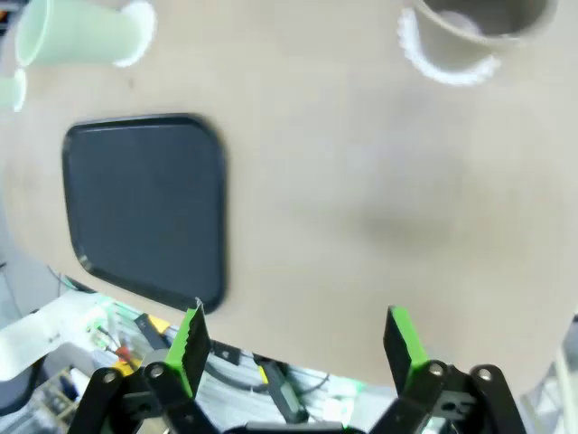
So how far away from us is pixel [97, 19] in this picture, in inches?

11 in

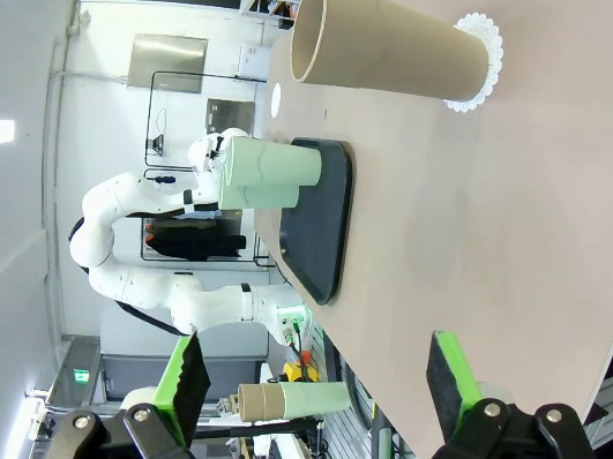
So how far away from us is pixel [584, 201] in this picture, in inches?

9 in

